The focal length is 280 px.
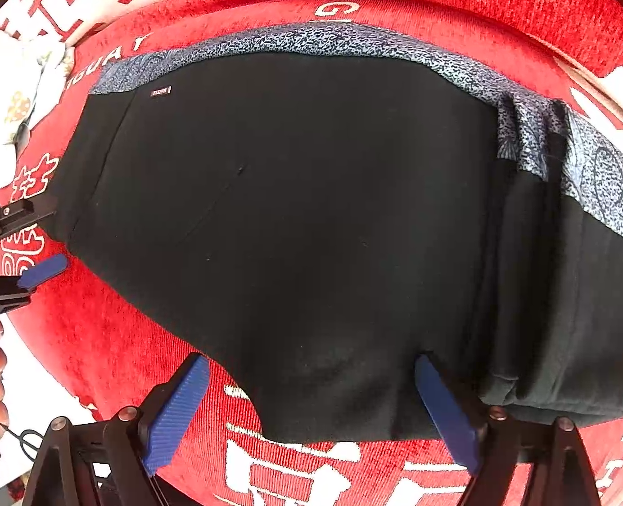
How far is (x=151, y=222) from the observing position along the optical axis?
0.14 meters

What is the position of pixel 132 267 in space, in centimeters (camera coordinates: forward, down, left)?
(14.0, 0.6, 10.6)

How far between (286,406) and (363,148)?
0.12m

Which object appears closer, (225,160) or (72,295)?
(225,160)

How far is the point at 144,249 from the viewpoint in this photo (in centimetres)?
13.9

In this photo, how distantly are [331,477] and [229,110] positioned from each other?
214mm

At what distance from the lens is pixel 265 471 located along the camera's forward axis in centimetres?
13.0

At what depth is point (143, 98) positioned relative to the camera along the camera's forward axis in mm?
158

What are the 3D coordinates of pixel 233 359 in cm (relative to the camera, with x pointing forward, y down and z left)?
(12.2, 5.0, 3.8)

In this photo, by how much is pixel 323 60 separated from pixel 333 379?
0.509 ft

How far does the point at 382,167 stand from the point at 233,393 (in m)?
0.14

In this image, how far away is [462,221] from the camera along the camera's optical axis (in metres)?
0.10

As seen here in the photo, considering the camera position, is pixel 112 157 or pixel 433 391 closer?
pixel 433 391

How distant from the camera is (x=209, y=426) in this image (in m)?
0.14

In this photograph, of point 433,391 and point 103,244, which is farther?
point 103,244

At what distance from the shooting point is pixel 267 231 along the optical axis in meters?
0.12

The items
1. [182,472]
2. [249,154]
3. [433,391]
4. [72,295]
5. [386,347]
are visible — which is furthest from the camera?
[72,295]

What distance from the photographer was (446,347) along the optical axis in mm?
101

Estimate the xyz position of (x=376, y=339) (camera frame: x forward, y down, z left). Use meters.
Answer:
(0.107, 0.035, -0.026)

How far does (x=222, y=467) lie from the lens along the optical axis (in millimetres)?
138

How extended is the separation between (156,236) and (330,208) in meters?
0.10

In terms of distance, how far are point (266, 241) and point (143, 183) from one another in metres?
0.09

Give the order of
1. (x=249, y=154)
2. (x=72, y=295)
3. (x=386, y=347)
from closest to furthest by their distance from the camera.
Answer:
(x=386, y=347) < (x=249, y=154) < (x=72, y=295)
